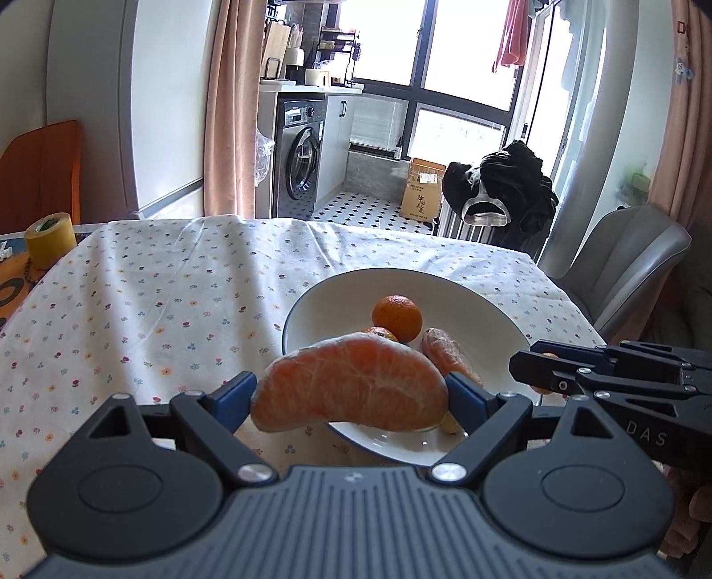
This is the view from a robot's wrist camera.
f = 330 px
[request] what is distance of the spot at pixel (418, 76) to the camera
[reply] roughly 219.9 centimeters
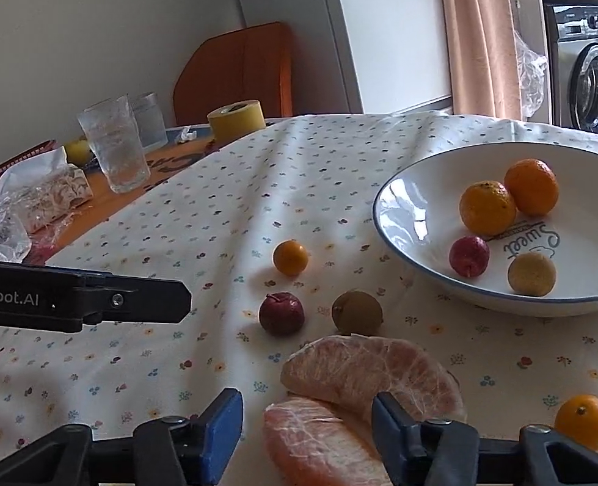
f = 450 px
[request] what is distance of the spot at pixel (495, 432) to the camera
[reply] roughly 17.4 centimeters
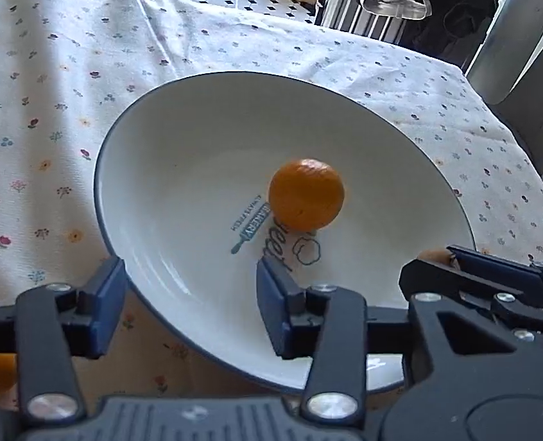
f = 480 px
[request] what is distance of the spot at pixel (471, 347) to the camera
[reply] roughly 8.7 centimeters
